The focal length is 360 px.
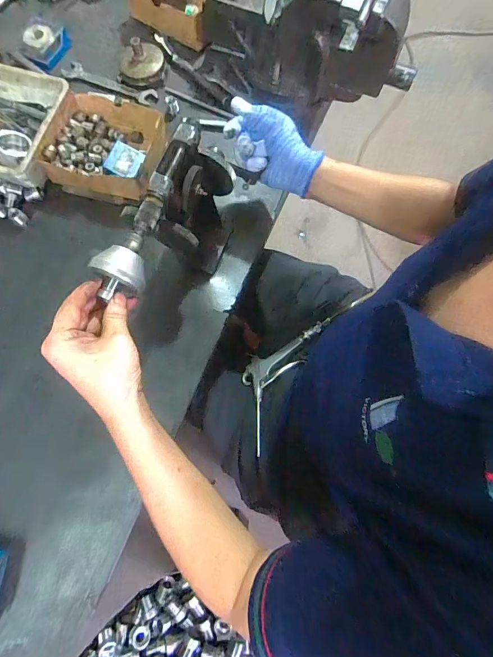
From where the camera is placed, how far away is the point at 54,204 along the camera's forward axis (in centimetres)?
55.6

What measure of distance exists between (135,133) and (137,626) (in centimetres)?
68.6

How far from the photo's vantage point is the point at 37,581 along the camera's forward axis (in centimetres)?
41.4

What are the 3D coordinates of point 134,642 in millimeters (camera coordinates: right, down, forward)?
(-128, 360, 409)

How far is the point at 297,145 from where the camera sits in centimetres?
44.1

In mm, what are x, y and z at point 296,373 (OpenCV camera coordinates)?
(83, 75, 591)

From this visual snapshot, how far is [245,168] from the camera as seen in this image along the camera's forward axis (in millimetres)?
476

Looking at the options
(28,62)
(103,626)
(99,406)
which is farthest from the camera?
(28,62)

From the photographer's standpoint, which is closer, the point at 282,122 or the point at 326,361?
the point at 282,122

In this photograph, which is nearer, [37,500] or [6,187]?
[37,500]

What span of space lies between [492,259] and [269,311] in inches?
17.16

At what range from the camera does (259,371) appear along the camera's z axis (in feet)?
2.009

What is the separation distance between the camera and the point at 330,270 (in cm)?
65.2

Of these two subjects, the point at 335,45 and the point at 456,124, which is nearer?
the point at 335,45

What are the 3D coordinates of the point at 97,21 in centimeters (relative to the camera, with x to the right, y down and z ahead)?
(-28.0, -57.9, 67.4)

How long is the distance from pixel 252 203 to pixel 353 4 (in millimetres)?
278

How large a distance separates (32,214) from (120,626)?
0.574 m

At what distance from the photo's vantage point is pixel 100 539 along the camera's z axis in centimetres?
42.7

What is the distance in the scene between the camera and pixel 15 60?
62.7 cm

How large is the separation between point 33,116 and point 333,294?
0.562 meters

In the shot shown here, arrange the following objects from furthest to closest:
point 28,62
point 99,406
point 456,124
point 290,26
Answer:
point 456,124 → point 28,62 → point 290,26 → point 99,406

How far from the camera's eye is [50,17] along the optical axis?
0.663 m

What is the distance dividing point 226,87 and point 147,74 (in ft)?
0.436
